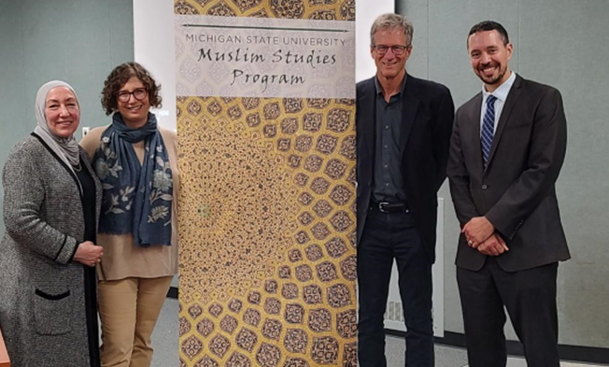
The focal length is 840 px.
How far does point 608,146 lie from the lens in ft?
14.3

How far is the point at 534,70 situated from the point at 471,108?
151 centimetres

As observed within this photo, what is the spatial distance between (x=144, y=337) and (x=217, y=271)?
14.8 inches

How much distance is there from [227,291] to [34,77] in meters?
4.31

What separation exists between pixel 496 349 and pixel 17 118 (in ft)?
16.8

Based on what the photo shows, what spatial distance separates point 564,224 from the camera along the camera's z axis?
177 inches

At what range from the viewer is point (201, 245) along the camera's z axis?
10.7 ft

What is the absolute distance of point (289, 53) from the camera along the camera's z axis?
326cm

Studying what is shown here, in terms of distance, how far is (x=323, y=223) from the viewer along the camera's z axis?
11.0 ft

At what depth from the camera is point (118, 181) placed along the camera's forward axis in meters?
3.02

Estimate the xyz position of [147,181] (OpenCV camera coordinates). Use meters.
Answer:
(-0.57, -0.01, 3.05)

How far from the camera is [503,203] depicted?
3017 millimetres

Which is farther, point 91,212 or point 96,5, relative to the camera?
point 96,5

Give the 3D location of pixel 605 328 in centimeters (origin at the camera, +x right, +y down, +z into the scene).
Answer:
(158, 76, 440)

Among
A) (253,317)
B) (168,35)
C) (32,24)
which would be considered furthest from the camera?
(32,24)

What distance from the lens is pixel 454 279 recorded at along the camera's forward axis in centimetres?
482

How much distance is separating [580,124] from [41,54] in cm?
438

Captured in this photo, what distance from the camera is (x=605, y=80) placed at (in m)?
4.35

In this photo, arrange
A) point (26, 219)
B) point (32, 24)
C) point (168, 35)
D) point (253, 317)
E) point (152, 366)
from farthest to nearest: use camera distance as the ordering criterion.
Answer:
point (32, 24)
point (168, 35)
point (152, 366)
point (253, 317)
point (26, 219)

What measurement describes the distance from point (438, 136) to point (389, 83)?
11.6 inches

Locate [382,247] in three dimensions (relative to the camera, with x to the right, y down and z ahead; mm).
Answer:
(316, 262, 3401)

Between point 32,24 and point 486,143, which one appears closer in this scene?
point 486,143

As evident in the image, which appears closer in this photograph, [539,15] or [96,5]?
[539,15]
